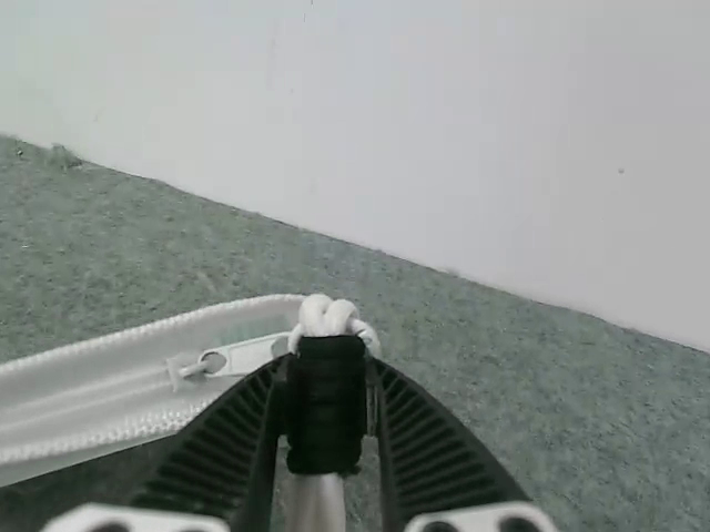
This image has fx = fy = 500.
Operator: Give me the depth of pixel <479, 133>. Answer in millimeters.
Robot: 403 millimeters.
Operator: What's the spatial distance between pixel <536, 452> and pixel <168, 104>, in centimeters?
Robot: 41.5 centimeters.
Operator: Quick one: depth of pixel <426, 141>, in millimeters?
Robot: 420 millimeters.
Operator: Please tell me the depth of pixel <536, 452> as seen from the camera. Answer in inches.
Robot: 12.1 inches.
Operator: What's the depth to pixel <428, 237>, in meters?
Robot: 0.464 meters.
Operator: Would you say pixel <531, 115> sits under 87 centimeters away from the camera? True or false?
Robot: True.
